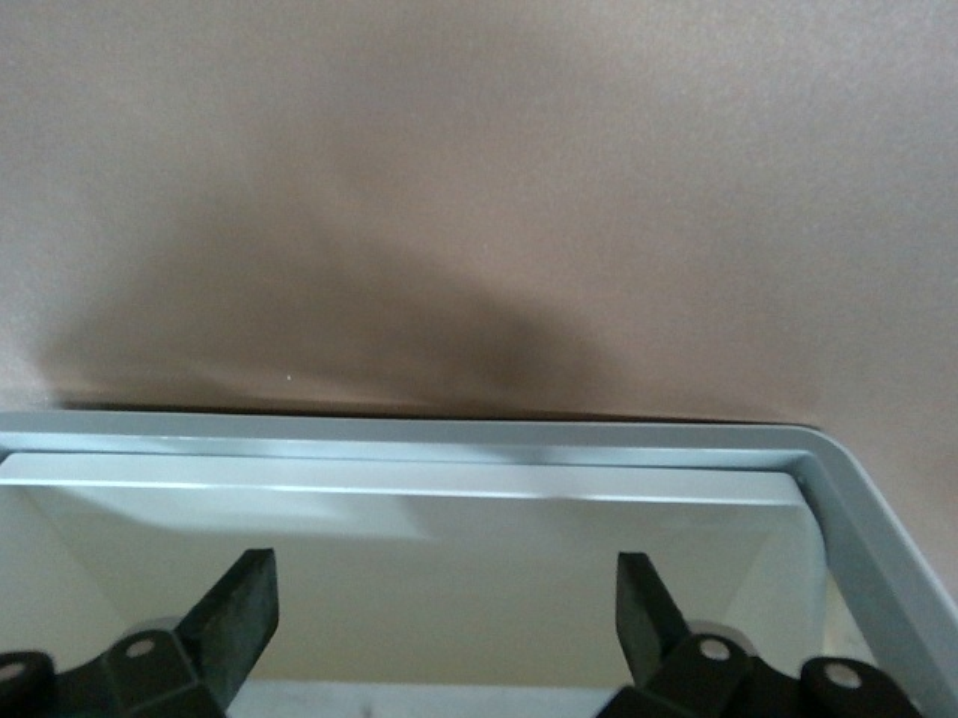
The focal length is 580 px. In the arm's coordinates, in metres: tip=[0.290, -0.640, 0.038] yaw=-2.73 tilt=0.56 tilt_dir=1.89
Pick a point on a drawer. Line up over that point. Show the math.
Drawer: at (448, 488)
Going straight down, the gripper lands at: (454, 521)
Error right in the picture ≈ -0.001 m
Error up in the picture ≈ 0.017 m
Picture right, in the arm's axes = (cos(yaw), sin(yaw)) = (cos(-2.73), sin(-2.73)) = (-0.916, -0.400)
Picture up, in the arm's axes = (-sin(yaw), cos(yaw)) = (0.400, -0.916)
Move = error right * picture right + error up * picture up = -0.001 * (-0.916, -0.400) + 0.017 * (0.400, -0.916) = (0.008, -0.015) m
Target = tip + move = (0.290, -0.640) + (0.008, -0.015) = (0.298, -0.655) m
Length of the move = sqrt(0.008^2 + (-0.015)^2) = 0.017 m
Lined up to begin with (within 0.02 m)? 0.017 < 0.02, so yes
